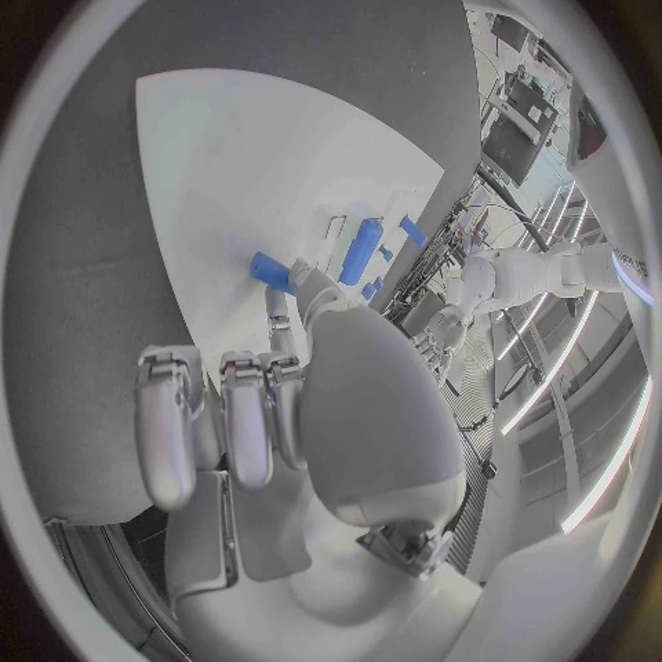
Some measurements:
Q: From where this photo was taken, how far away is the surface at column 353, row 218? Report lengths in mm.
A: Its depth is about 159 millimetres.
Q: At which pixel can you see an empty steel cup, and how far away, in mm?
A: I can't answer that: there isn't an empty steel cup in the photo.
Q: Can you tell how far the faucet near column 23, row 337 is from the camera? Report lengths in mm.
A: I don't see the faucet anywhere in the frame.
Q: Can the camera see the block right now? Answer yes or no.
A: yes
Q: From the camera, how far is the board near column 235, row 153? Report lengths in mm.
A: I'd say 70 millimetres.
